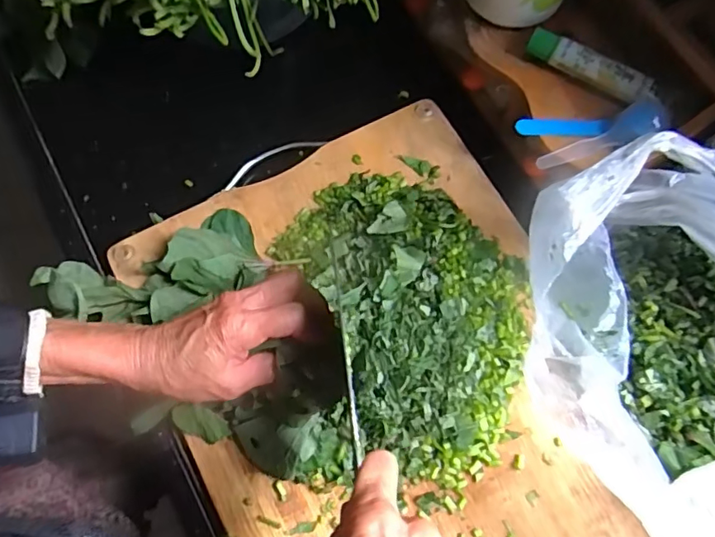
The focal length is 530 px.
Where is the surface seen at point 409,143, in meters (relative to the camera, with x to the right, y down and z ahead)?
(0.048, -0.116, 0.490)

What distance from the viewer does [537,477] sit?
40.4 centimetres

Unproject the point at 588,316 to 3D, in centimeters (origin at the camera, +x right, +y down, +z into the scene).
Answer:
(15.6, 3.3, 35.6)

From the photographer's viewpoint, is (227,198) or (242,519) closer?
(242,519)

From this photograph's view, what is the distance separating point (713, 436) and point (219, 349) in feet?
1.177

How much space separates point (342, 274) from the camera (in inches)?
16.92

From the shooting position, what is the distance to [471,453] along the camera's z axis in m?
0.399

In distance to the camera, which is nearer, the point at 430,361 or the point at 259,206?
the point at 430,361

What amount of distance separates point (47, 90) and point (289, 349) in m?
0.383

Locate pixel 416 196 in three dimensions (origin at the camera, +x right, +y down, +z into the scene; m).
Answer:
(0.051, -0.063, 0.458)

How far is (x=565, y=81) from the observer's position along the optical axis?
0.446 m

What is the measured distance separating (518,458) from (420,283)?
15.4cm

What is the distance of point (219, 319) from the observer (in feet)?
1.074

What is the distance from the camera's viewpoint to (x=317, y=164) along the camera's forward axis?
0.482 m

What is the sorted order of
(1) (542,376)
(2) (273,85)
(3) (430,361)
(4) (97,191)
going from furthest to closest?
(2) (273,85) > (4) (97,191) > (3) (430,361) > (1) (542,376)

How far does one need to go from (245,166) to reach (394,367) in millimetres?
236

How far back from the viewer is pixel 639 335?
0.407 meters

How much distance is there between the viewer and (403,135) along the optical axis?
19.41 inches

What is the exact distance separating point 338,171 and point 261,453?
249 mm

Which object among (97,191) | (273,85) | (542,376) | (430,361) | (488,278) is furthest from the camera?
(273,85)

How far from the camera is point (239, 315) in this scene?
0.326 metres

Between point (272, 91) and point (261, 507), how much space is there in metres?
0.400

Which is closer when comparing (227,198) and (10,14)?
(227,198)
